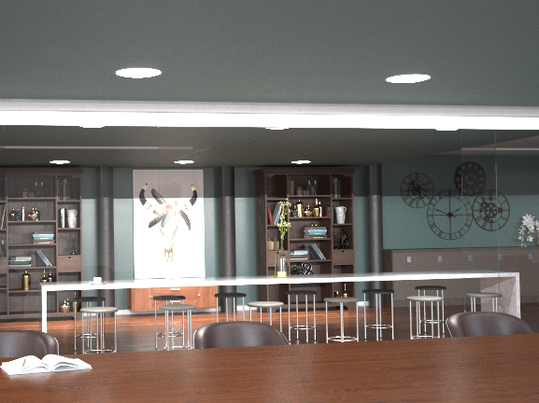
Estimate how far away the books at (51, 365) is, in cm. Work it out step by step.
Edges: (1, 367), (84, 361)
Real size: about 28.9 cm
Apparent size = sqrt((84 - 1)^2 + (367 - 361)^2) = 83 px
Focal length: about 830 px
Depth = focal length * real size / apparent size = 830 * 28.9 / 83 = 289.0 cm
